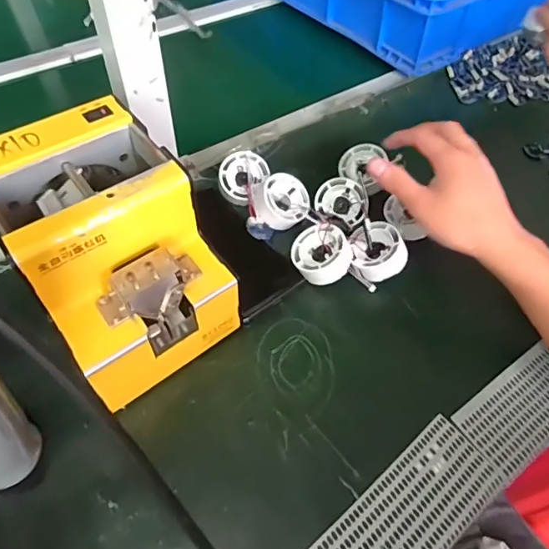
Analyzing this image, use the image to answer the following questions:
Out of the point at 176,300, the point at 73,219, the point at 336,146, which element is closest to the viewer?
the point at 73,219

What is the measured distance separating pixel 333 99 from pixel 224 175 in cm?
23.1

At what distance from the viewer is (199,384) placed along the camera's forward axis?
15.51 inches

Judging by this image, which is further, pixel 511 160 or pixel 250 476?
pixel 511 160

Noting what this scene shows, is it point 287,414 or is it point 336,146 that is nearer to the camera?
point 287,414

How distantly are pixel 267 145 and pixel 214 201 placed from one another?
10.2cm

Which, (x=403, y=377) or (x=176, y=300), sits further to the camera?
(x=403, y=377)

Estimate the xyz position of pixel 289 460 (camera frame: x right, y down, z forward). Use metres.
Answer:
(0.012, 0.136, 0.363)

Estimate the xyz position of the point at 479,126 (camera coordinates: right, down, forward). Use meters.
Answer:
(0.279, -0.202, 0.603)

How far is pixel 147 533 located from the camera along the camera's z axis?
0.335 m

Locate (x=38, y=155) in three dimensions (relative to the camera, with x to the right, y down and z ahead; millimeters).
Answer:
(-175, -90, 342)

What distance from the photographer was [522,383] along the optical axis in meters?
0.386

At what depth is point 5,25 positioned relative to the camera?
2.957 ft

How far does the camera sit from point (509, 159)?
1.936 ft

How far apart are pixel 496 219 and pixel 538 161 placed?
0.276m

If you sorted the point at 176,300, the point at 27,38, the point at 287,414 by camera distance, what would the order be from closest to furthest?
the point at 176,300
the point at 287,414
the point at 27,38

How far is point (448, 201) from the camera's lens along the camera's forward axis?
0.370 m

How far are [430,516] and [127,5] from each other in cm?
44.3

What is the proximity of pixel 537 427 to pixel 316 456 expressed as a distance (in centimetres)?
17.4

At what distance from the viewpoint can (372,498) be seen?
344mm

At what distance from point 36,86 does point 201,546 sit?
1.021m

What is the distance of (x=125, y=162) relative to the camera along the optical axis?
15.18 inches

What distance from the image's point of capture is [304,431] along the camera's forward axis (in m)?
0.374
